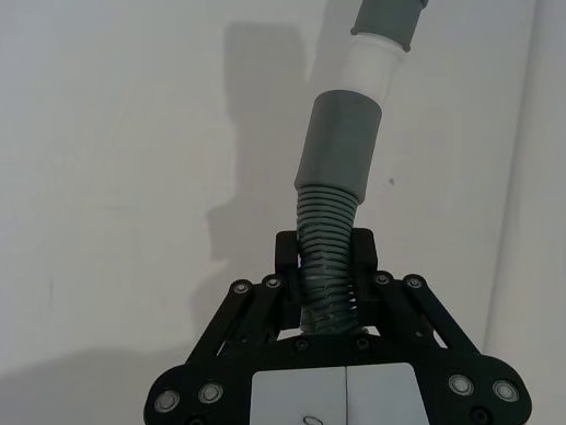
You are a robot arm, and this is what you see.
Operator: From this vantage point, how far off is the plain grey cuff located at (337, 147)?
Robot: 16.1cm.
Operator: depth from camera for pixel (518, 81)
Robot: Its depth is about 33.7cm.
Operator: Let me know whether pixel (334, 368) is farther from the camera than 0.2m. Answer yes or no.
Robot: No.
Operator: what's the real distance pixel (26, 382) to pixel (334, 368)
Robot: It comes to 20.8cm.
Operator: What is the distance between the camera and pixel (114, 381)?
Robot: Maybe 25.9cm.
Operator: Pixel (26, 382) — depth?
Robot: Pixel (26, 382) sits about 24.4cm away.
